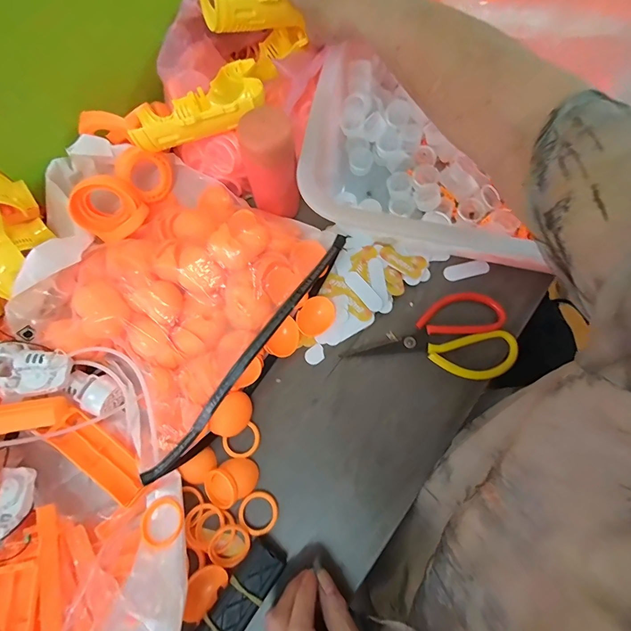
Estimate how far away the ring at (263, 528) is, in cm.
31.7
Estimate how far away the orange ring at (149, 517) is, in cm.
29.4
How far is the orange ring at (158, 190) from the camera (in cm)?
38.3
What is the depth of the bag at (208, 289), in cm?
33.8
